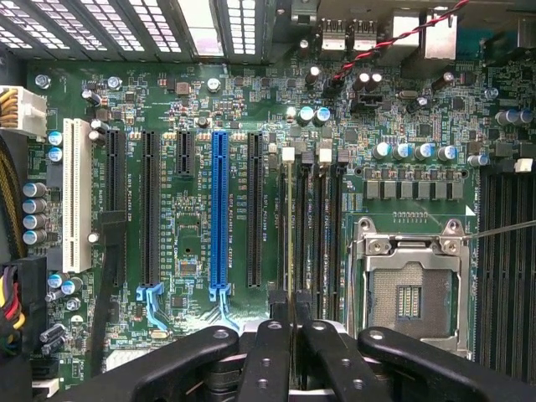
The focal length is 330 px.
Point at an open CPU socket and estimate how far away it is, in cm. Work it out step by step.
Position in the image: (409, 297)
Endpoints: (364, 285), (468, 287)
Apparent size = sqrt((468 - 364)**2 + (287 - 285)**2) = 104 px
Physical size ~ 6.6 cm
Depth = focal length * physical size / apparent size = 330 * 6.6 / 104 = 20.9 cm
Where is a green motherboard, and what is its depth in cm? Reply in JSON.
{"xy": [193, 125], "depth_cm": 19.9}
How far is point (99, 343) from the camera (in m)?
0.196
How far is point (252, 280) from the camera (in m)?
0.196
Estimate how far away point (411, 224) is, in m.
0.204
